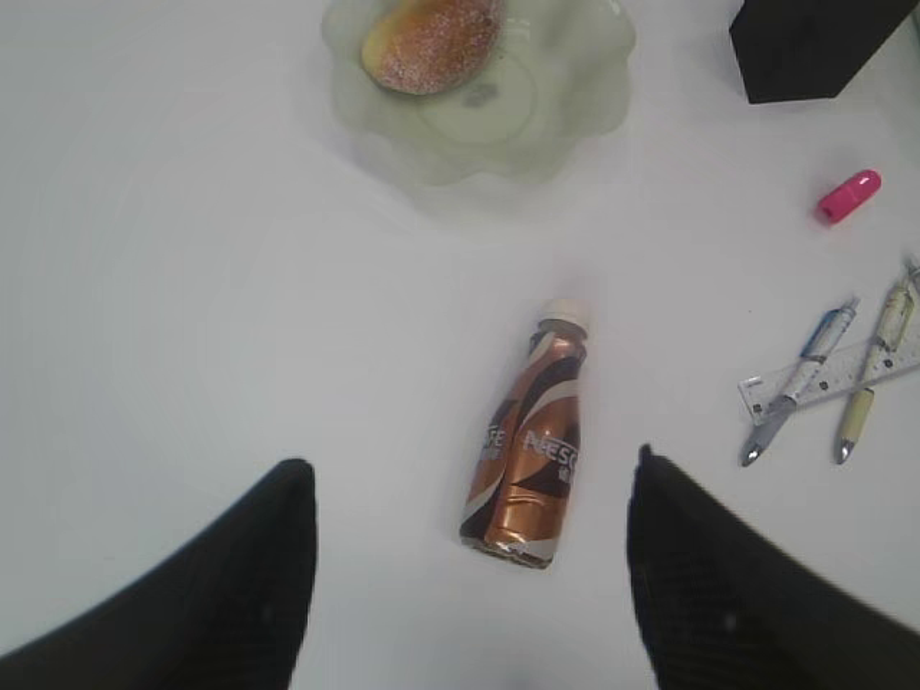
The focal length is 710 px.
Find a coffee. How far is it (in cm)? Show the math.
Pixel: (528, 467)
Endpoints: (503, 558), (566, 304)
Apparent size = √((566 - 503)² + (558 - 304)²) = 262 px
Physical size ≈ 16.1 cm
Distance = focal length · physical size / apparent size = 710 · 16.1 / 262 = 43.6 cm
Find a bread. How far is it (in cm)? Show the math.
Pixel: (427, 40)
Endpoints: (361, 48), (493, 48)
Apparent size = 493 - 361 = 132 px
Physical size ≈ 9.5 cm
Distance = focal length · physical size / apparent size = 710 · 9.5 / 132 = 51.1 cm
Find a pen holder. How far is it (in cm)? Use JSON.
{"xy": [814, 51], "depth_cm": 50.1}
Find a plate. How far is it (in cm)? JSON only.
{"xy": [575, 115], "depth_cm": 51.3}
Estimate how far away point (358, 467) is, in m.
0.452
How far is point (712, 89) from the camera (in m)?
0.553
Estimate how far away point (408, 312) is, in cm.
48.5
